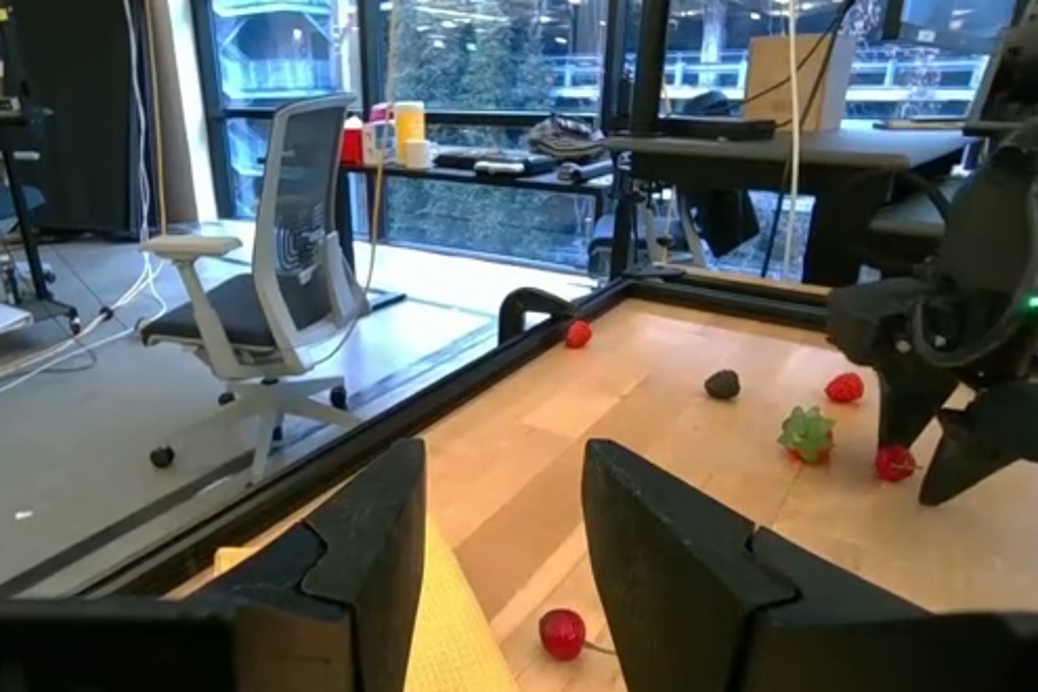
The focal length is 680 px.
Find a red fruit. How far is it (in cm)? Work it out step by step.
Pixel: (558, 625)
Edges: (563, 609), (563, 661)
Apparent size = 661 - 609 = 52 px
Real size ≈ 2.3 cm
Depth = focal length · real size / apparent size = 680 · 2.3 / 52 = 30.1 cm
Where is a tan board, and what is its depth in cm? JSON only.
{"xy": [1007, 548], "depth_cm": 38.5}
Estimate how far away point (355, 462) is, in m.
0.465
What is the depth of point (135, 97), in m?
3.776
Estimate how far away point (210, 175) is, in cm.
450.3
